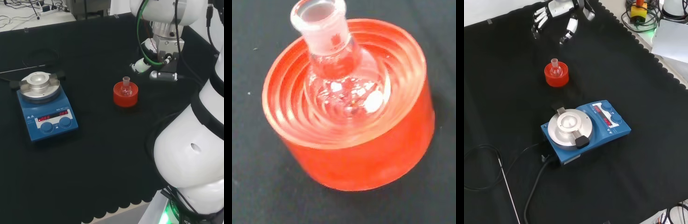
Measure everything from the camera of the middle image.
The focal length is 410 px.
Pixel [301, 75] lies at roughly 25.5 centimeters from the camera.
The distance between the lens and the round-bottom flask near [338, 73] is 21.6 centimeters.
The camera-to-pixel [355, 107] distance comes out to 22.3 centimeters.
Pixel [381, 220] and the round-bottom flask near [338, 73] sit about 8.5 centimeters from each other.
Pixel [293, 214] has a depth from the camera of 24.7 centimeters.
